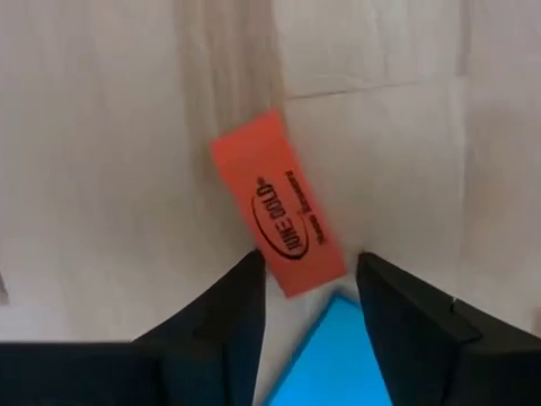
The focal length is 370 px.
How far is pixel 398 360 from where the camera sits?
0.08m

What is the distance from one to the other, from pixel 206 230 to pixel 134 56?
3.7 cm

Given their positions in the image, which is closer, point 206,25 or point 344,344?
point 206,25

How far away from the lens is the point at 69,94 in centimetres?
6.6

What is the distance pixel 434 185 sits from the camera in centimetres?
7.9

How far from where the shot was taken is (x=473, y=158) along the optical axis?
0.253 ft

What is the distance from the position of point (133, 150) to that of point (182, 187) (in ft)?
0.04

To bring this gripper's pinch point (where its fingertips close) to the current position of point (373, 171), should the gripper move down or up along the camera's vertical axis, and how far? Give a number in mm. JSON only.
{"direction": "up", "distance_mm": 26}

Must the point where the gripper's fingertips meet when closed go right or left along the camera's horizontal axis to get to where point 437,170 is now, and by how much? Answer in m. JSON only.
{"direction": "right", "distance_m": 0.024}

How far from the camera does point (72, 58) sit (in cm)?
6.3

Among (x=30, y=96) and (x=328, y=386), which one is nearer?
(x=30, y=96)

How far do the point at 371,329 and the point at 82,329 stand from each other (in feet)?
0.24

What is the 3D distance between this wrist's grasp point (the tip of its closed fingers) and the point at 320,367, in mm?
28

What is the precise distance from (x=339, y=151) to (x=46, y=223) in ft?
0.21

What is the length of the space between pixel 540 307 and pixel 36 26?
0.438ft

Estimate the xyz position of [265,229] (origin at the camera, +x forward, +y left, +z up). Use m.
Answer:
(0.080, 0.001, -0.006)

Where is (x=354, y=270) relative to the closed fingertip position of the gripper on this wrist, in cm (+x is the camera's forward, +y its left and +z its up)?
(-2.1, -0.8, 0.3)

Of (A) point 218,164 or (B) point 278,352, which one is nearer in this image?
(A) point 218,164

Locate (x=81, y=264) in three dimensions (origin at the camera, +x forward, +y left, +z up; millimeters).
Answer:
(81, 42, -14)

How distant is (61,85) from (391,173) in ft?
0.22

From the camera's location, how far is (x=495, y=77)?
0.230 ft

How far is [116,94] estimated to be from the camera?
0.218 ft

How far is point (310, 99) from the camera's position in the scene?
0.07m

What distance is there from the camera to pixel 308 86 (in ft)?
0.22

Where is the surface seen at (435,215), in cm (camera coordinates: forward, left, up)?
(8.3, -3.8, -0.3)
